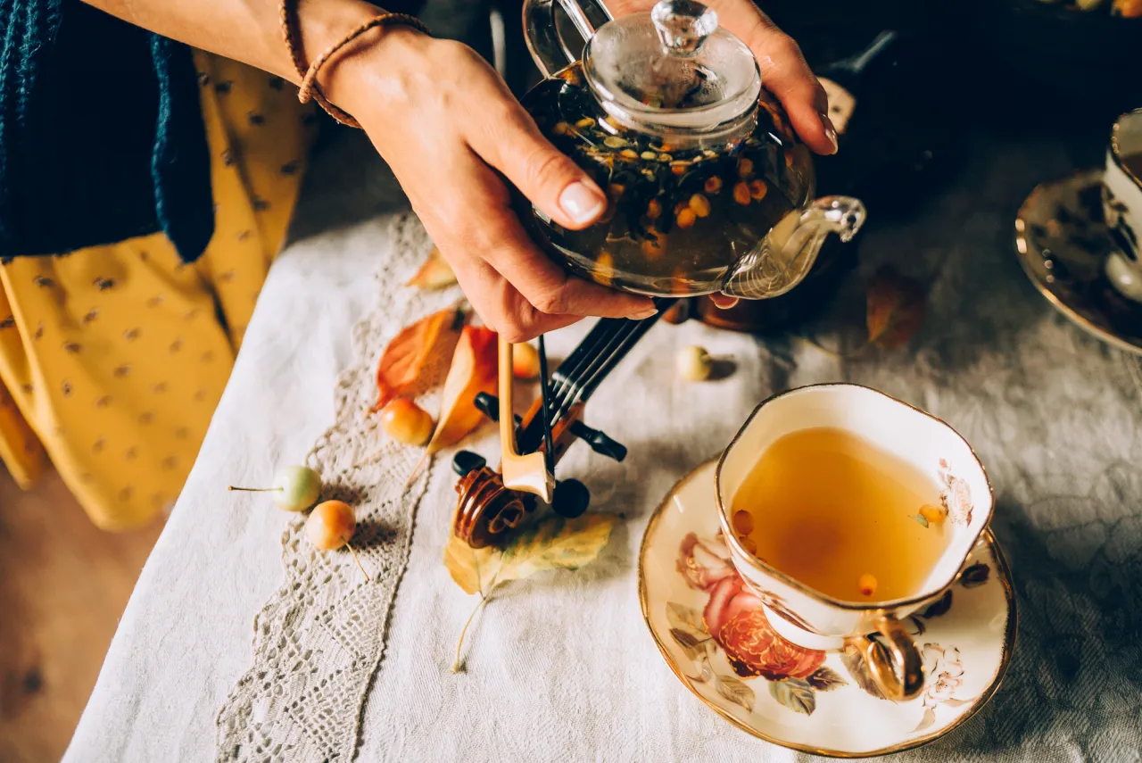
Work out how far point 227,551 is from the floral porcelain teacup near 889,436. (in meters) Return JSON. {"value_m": 0.267}
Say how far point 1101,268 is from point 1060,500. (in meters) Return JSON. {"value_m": 0.141}
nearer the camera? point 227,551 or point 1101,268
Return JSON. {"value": "point 227,551"}
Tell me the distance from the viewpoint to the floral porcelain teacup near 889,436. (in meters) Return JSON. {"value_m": 0.339}
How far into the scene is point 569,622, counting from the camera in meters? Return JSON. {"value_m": 0.351}
